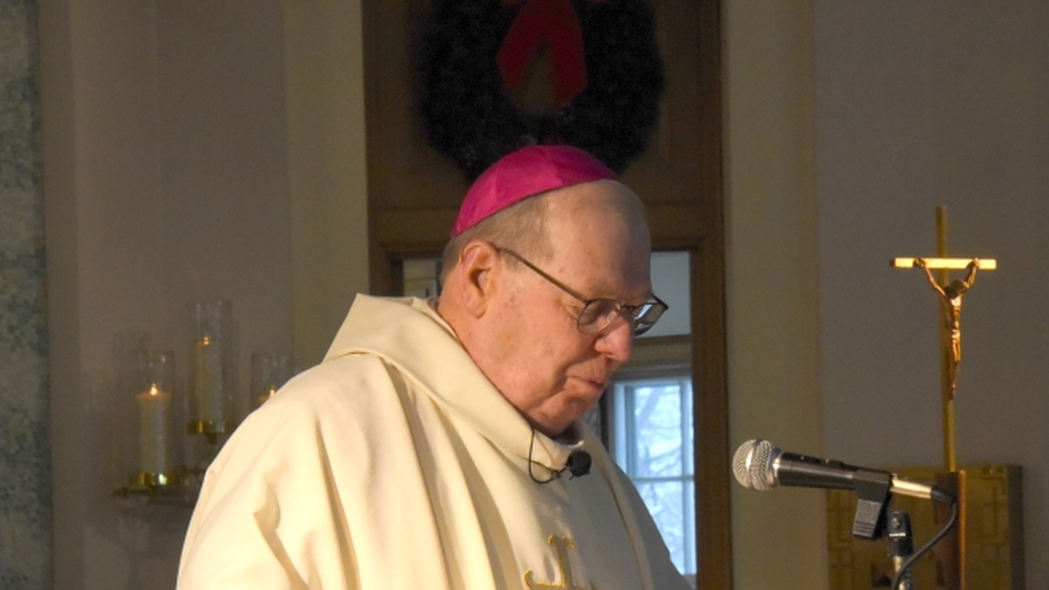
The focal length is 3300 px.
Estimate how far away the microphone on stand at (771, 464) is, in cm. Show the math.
Edges: (735, 449), (947, 503)
Physical span ≈ 34.1 cm
Span in the image = √((947 − 735)² + (503 − 449)²) = 219 px
Distance = focal length × physical span / span in the image = 3300 × 34.1 / 219 = 513.8 cm
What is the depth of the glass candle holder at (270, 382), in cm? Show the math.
Edges: (257, 353), (257, 408)
Physical span ≈ 19.8 cm
Span in the image = 408 − 353 = 55 px
Distance = focal length × physical span / span in the image = 3300 × 19.8 / 55 = 1188.0 cm
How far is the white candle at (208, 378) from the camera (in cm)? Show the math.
Edges: (207, 334), (208, 433)
Physical span ≈ 34.8 cm
Span in the image = √((208 − 207)² + (433 − 334)²) = 99 px
Distance = focal length × physical span / span in the image = 3300 × 34.8 / 99 = 1160.0 cm
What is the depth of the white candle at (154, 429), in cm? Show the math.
Edges: (154, 385), (154, 485)
Physical span ≈ 34.6 cm
Span in the image = 485 − 385 = 100 px
Distance = focal length × physical span / span in the image = 3300 × 34.6 / 100 = 1141.8 cm
